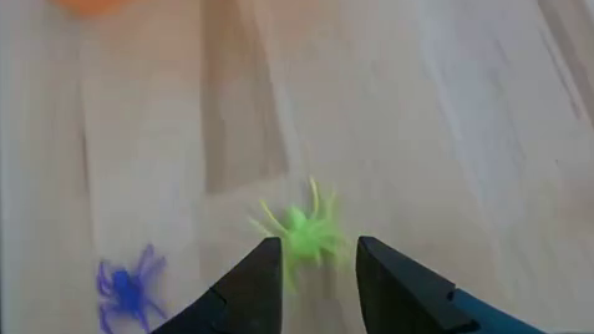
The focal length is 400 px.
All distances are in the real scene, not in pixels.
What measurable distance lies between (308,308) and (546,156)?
7.9 centimetres

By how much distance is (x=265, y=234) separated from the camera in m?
0.130

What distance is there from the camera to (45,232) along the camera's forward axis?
0.161 m

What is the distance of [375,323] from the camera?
0.088m

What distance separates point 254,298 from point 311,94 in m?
0.083

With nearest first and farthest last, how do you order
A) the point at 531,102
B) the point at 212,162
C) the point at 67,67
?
the point at 531,102
the point at 212,162
the point at 67,67

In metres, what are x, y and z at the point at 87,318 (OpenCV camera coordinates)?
(-0.078, 0.056, 0.145)

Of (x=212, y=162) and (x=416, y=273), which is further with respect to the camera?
(x=212, y=162)

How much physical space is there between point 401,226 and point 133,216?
0.097m

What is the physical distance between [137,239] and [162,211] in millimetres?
15

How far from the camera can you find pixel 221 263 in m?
0.133

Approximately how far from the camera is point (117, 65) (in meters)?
0.168

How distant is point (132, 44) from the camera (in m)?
0.168

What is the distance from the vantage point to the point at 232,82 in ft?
0.483

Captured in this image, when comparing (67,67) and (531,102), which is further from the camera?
(67,67)

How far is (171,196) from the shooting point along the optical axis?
0.477 feet

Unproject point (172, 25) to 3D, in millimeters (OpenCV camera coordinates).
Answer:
(-50, -57, 163)

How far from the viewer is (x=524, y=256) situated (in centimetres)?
10.6

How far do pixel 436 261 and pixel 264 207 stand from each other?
0.181 feet

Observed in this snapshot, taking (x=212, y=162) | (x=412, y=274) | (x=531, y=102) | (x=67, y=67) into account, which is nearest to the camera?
(x=412, y=274)

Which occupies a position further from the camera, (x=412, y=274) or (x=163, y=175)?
(x=163, y=175)

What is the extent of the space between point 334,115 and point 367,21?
0.110 feet

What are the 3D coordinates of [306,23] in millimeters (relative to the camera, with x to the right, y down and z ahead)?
(3, -50, 143)
